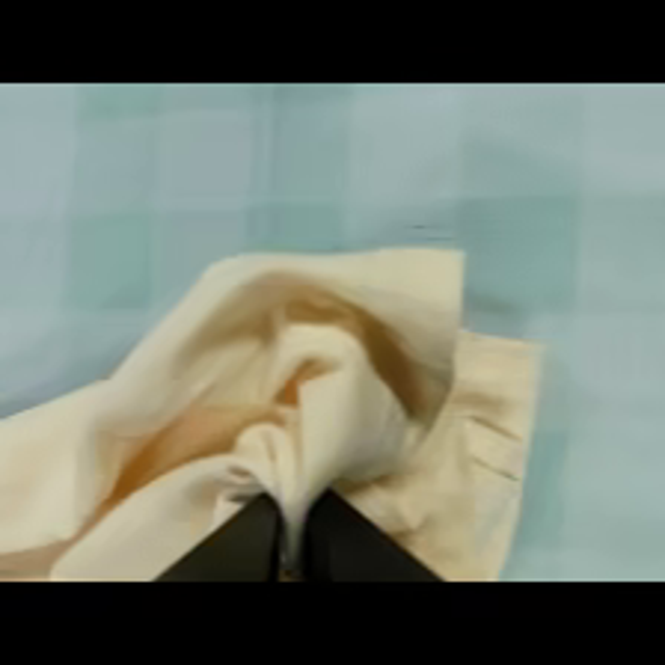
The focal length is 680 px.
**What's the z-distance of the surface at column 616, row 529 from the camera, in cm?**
Its depth is about 21.3 centimetres.

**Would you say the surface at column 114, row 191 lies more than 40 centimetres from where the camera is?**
No

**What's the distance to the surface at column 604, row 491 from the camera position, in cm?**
It's 21.4 centimetres away.

